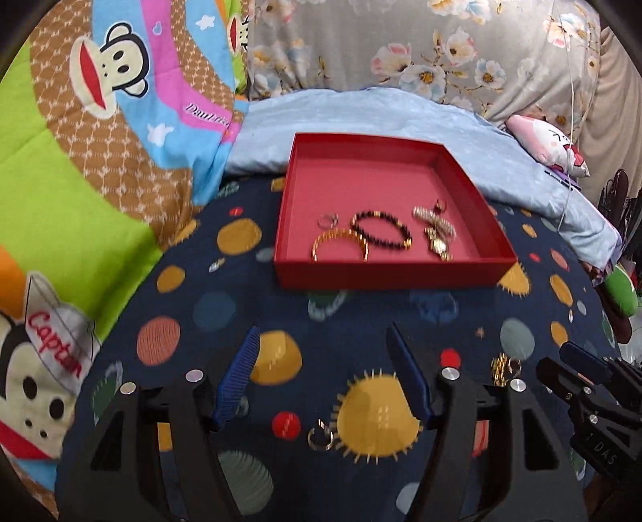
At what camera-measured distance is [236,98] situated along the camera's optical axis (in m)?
0.629

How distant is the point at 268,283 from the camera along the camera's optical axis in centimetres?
23.2

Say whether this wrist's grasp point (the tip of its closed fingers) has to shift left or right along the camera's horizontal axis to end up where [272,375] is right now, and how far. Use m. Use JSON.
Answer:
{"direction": "left", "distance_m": 0.036}

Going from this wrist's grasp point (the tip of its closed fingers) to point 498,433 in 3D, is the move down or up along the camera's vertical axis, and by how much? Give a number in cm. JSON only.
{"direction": "down", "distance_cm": 2.2}

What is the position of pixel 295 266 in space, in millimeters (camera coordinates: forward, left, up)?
(195, 20, -4)

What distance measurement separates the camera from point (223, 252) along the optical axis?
0.263 m

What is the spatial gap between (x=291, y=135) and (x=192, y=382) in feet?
1.604

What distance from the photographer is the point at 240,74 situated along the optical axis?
68.9 cm

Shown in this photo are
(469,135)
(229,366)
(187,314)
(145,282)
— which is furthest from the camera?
(469,135)

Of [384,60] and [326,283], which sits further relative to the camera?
[384,60]

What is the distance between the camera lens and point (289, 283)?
8.43 inches

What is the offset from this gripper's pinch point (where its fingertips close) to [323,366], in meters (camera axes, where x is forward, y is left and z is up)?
(0.044, -0.002, -0.044)

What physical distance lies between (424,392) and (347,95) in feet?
3.637

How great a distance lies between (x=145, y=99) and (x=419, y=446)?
0.604m

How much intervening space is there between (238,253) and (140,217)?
0.453 ft

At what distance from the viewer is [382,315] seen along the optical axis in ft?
0.681

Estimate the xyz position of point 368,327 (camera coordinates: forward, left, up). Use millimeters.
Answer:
(199, -40, -56)

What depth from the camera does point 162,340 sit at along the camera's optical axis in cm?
17.9

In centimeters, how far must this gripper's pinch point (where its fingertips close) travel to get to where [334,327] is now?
7.2

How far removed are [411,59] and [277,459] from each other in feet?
4.118

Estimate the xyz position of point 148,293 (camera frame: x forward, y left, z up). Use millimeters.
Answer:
(216, 186, -34)

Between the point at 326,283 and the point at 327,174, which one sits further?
the point at 327,174

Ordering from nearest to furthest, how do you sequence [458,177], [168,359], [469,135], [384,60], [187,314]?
[168,359], [187,314], [458,177], [469,135], [384,60]

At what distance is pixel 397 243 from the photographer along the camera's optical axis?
0.261 m

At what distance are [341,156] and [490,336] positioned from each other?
0.322 meters

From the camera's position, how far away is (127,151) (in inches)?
9.70
